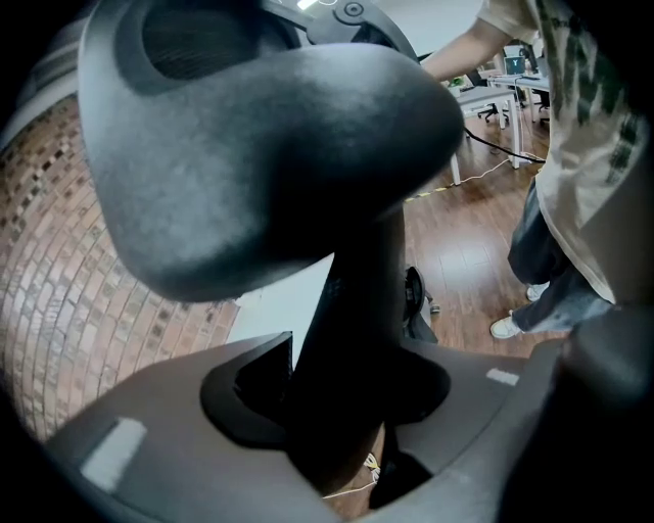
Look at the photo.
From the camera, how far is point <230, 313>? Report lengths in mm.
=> Maybe 633mm.
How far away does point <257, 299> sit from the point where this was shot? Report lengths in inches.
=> About 24in.
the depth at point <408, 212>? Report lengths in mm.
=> It's roughly 1396mm from the lens.
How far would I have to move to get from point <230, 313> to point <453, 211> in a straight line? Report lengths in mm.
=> I get 1731mm.
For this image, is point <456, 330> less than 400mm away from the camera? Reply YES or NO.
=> NO.
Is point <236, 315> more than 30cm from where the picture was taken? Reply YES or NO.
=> YES.
